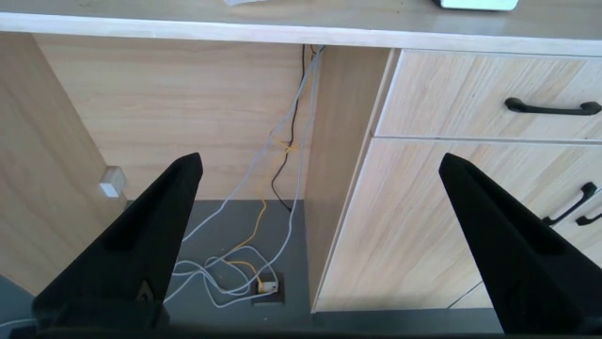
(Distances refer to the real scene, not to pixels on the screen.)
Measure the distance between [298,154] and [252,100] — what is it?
0.899 ft

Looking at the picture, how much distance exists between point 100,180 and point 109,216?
153 mm

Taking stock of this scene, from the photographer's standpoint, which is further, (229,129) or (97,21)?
(229,129)

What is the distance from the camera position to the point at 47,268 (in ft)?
2.865

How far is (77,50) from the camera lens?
0.829 m

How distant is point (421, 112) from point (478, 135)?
0.117 metres

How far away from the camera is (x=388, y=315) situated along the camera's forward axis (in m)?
0.992

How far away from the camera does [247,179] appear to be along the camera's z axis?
123.3 cm

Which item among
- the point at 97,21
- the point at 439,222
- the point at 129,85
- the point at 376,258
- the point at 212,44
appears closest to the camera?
the point at 97,21

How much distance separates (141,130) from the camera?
40.89 inches

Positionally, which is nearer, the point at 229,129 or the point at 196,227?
the point at 229,129

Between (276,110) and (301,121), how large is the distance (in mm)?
93

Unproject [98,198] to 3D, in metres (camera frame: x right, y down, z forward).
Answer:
(-0.720, 0.076, 1.096)

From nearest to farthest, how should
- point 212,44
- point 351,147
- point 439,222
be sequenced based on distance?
point 351,147 < point 439,222 < point 212,44

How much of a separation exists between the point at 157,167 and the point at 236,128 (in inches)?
14.72

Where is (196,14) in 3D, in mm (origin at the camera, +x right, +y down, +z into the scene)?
(-115, -178, 337)

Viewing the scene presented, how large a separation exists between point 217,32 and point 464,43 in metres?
0.281

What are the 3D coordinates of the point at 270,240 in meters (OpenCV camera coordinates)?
(-0.117, 0.251, 1.211)

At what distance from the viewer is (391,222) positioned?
0.619m

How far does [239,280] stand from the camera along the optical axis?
1119mm

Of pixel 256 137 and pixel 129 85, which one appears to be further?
pixel 256 137

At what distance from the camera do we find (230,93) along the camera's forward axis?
94.1cm

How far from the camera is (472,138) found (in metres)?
0.487
